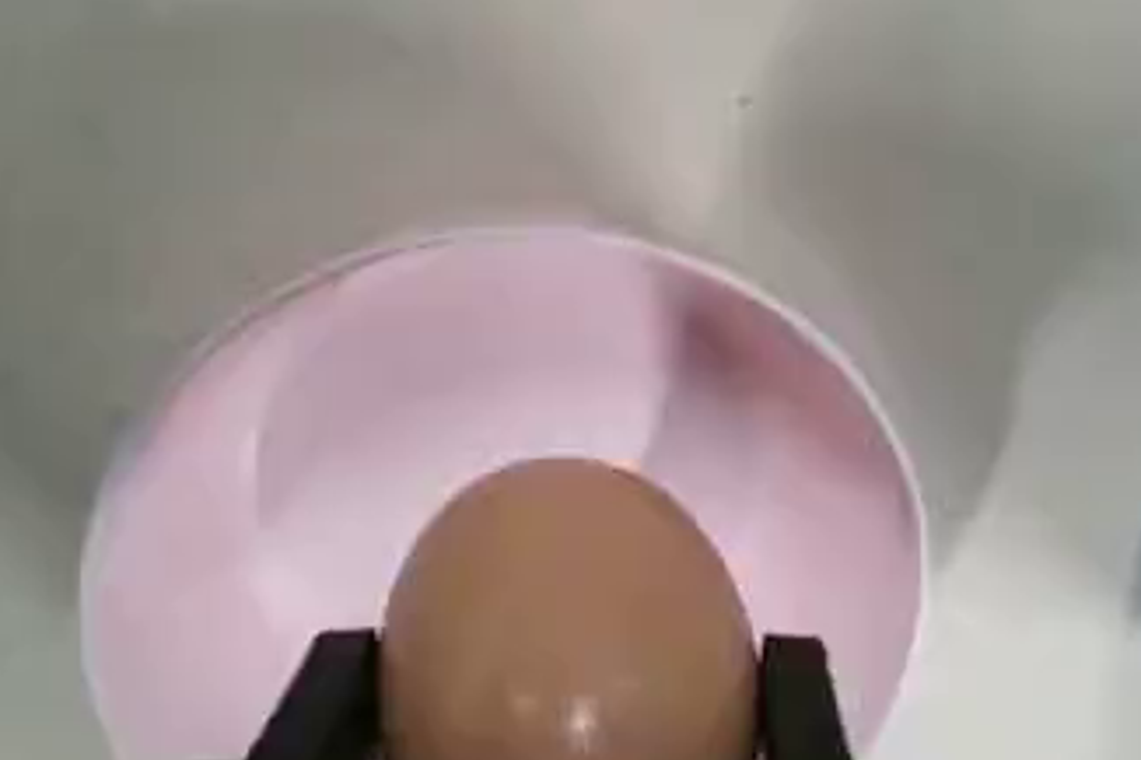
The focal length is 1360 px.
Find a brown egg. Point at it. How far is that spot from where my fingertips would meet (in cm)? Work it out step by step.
Where the fingertips would meet: pixel (575, 709), depth ≈ 15.6 cm
Brown egg: pixel (565, 632), depth ≈ 13.0 cm
Forward = object depth - fingertip depth = 13.0 - 15.6 = -2.6 cm
Right of the fingertips ≈ 0.0 cm
Down from the fingertips ≈ -1.6 cm
Distance = √(forward² + right² + down²) = √((-2.6)² + 0.0² + (-1.6)²) = 3.1 cm
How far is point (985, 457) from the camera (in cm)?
24.5
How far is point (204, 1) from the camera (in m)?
0.204
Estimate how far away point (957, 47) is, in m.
0.220
